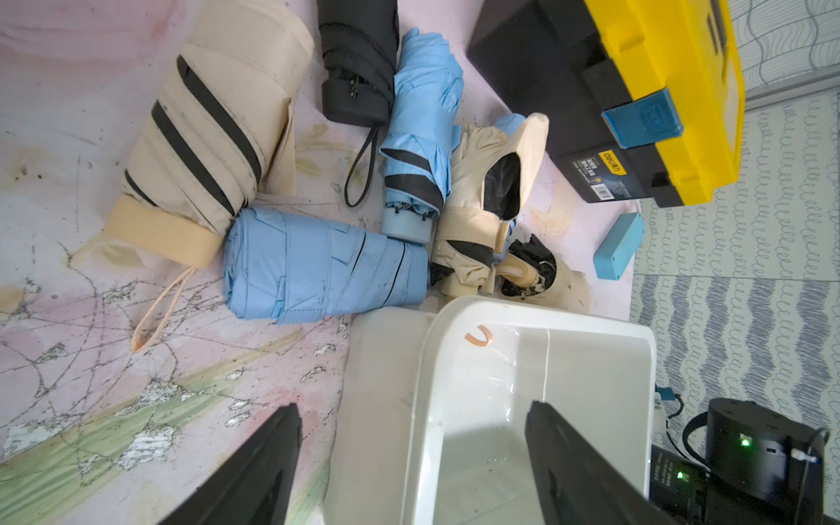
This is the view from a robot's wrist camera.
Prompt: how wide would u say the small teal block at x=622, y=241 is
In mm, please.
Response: 63 mm

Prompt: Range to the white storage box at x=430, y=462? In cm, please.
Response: 12.9 cm

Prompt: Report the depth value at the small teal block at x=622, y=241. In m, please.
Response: 0.534 m

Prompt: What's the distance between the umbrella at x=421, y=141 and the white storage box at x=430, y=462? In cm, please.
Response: 21.2 cm

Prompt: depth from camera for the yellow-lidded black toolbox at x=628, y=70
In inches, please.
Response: 10.8 in

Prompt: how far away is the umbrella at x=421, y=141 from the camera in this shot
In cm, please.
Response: 24.9 cm

